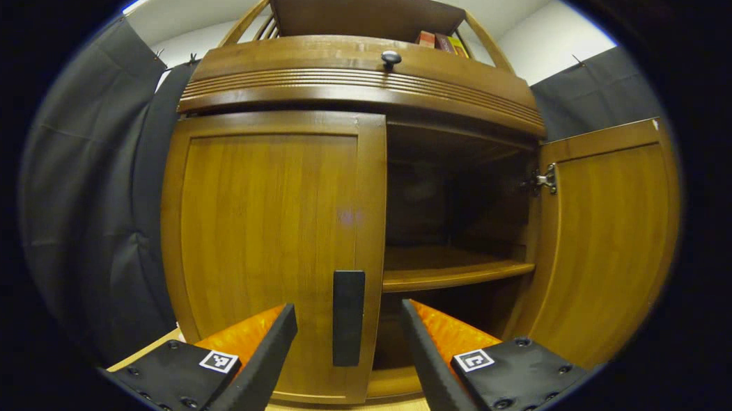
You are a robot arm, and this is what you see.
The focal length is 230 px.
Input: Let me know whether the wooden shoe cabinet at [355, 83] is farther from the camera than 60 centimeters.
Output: No.
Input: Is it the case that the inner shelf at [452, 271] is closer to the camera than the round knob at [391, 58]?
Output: No.
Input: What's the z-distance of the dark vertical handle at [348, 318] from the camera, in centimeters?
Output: Approximately 20.4 centimeters.
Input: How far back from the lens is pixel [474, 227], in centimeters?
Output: Its depth is about 51.2 centimeters.
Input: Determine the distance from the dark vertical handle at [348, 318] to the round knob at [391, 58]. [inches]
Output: My estimate is 14.1 inches.
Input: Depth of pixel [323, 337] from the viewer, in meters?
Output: The camera is 0.231 meters from pixel [323, 337].
